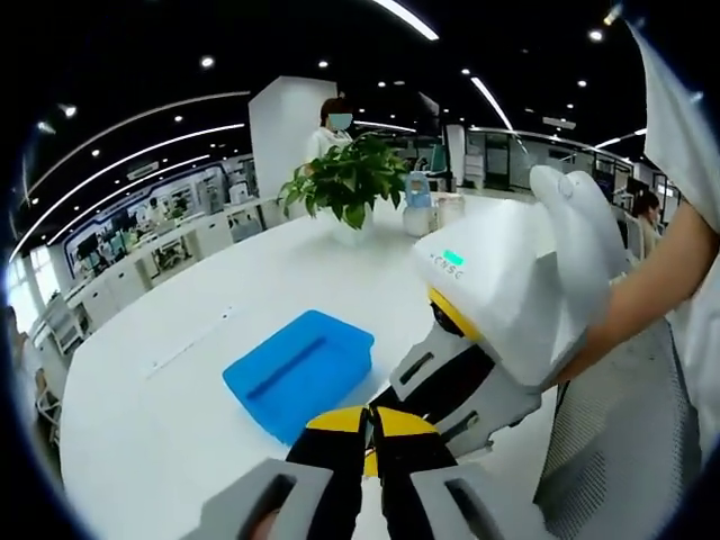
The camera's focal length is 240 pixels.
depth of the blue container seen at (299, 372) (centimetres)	30.8
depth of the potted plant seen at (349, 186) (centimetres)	52.8
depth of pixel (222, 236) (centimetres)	208.8
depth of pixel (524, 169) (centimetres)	402.9
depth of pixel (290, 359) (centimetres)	32.4
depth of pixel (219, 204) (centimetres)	241.6
